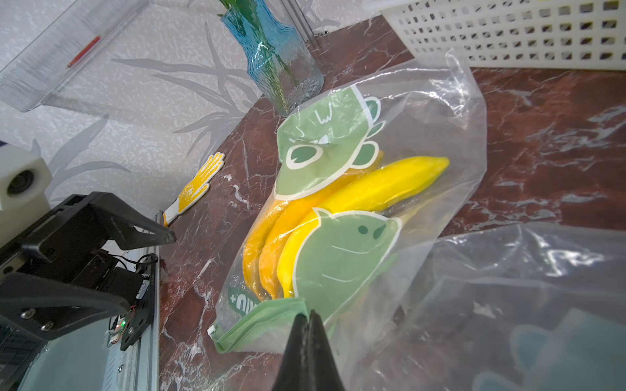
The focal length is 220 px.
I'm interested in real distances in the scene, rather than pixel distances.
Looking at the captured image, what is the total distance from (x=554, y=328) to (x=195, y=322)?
361mm

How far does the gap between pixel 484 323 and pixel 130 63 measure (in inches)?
31.86

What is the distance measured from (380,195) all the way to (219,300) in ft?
0.810

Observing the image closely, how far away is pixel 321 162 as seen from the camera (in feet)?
0.726

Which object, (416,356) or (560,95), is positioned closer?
(416,356)

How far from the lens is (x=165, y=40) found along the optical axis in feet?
1.913

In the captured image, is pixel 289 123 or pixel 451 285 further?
pixel 289 123

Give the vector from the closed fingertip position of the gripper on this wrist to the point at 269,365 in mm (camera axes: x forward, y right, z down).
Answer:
(115, -35, 99)

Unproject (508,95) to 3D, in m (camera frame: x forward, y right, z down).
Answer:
(0.208, 0.192, -0.089)

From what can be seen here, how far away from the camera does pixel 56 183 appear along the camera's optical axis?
0.571m

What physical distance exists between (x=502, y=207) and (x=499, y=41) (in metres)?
0.144

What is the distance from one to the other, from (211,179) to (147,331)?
0.325 m

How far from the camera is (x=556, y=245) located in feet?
0.454

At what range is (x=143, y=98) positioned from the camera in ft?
1.969

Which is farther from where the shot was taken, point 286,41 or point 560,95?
point 286,41

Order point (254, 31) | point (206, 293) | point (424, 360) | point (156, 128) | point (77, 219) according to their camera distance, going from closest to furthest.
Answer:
point (424, 360), point (77, 219), point (206, 293), point (254, 31), point (156, 128)

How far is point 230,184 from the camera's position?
486 mm

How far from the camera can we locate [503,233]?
0.157 meters

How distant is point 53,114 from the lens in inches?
20.79

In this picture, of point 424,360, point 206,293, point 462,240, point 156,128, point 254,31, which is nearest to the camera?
point 424,360

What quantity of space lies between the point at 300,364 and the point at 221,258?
0.319 meters

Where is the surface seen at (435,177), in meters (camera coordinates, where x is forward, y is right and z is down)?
(0.190, 0.112, -0.016)

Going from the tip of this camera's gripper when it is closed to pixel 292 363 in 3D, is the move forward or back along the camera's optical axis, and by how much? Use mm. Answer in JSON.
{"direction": "back", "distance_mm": 28}

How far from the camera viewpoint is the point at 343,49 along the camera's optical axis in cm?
50.2

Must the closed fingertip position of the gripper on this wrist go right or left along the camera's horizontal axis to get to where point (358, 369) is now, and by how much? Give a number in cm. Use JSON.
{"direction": "right", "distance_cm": 3.9}

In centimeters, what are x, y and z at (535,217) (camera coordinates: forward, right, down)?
(15.1, 15.8, 1.3)

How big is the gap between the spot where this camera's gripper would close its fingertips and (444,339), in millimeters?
111
